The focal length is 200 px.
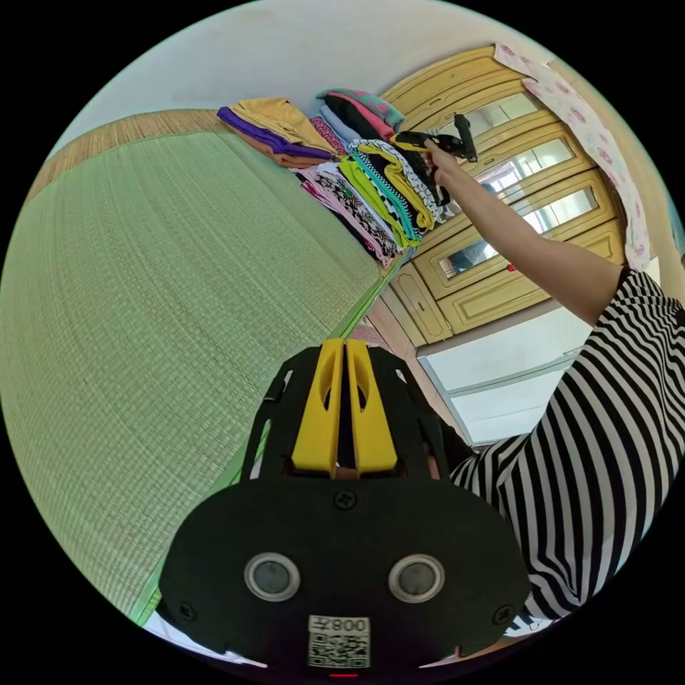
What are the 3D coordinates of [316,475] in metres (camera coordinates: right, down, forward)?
(-0.010, 0.043, 0.061)

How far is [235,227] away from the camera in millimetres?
313

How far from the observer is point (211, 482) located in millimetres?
181

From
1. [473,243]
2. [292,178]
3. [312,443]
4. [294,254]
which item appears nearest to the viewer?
[312,443]

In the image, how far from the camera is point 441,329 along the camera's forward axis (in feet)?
5.33

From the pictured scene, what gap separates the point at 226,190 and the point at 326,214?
311mm

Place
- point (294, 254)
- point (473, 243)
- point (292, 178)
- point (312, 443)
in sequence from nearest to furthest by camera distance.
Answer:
point (312, 443), point (294, 254), point (292, 178), point (473, 243)

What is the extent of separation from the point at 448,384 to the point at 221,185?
217.1cm

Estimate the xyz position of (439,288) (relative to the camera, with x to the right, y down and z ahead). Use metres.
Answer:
(0.735, -0.467, 1.421)

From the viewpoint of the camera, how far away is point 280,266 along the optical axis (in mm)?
364

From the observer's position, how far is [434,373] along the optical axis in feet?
6.12

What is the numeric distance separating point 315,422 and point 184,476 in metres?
0.23

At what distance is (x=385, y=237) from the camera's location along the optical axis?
0.59m

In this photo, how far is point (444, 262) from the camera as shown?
1310 mm

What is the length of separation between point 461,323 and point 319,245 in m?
1.49

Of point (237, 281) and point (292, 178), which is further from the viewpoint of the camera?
point (292, 178)

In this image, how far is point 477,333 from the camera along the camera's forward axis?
147.8 cm

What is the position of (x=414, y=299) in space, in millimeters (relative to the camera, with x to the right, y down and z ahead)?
(569, -404, 1555)

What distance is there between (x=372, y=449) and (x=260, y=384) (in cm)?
25.5

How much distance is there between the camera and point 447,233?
1.16 m

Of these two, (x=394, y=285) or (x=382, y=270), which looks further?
(x=394, y=285)

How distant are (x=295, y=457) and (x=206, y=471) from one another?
0.22 m

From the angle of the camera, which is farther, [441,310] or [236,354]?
[441,310]
